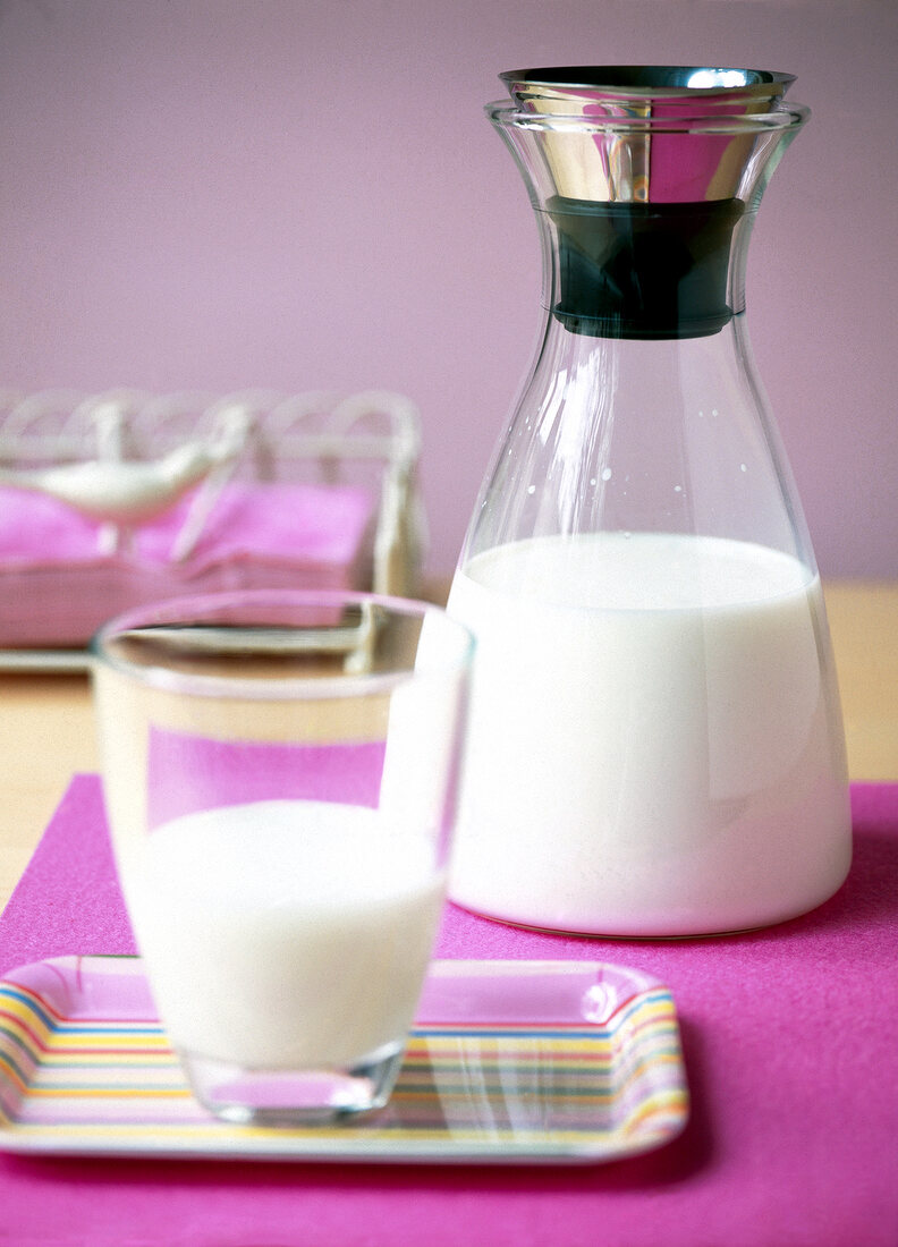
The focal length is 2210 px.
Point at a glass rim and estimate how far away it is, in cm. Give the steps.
Location: (274, 683)
Opposite edges: (87, 649), (473, 645)
Apparent size = √((473 − 87)² + (649 − 645)²) = 386 px
Physical size ≈ 8.4 cm
Distance from the camera = focal length × physical size ÷ apparent size = 2210 × 8.4 ÷ 386 = 48.1 cm
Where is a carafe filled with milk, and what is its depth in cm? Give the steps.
Location: (649, 540)
Opposite edges: (643, 66), (649, 933)
Apparent size = √((649 − 643)² + (933 − 66)²) = 867 px
Physical size ≈ 23.1 cm
Distance from the camera = focal length × physical size ÷ apparent size = 2210 × 23.1 ÷ 867 = 58.9 cm
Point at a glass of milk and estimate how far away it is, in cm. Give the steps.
Location: (285, 831)
Opposite edges: (277, 591), (291, 1122)
Apparent size = √((291 − 277)² + (1122 − 591)²) = 531 px
Physical size ≈ 11.6 cm
Distance from the camera = focal length × physical size ÷ apparent size = 2210 × 11.6 ÷ 531 = 48.3 cm
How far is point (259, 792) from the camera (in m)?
0.486
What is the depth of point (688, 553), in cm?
60.6
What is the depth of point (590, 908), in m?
0.591
